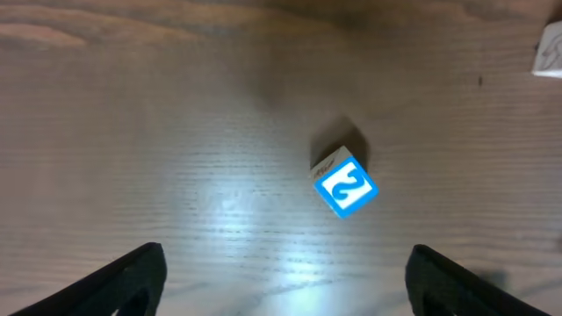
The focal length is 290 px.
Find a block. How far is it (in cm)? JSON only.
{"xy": [346, 188], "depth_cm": 17.1}
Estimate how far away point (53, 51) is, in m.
0.186
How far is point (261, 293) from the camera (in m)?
0.227
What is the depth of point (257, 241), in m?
0.216
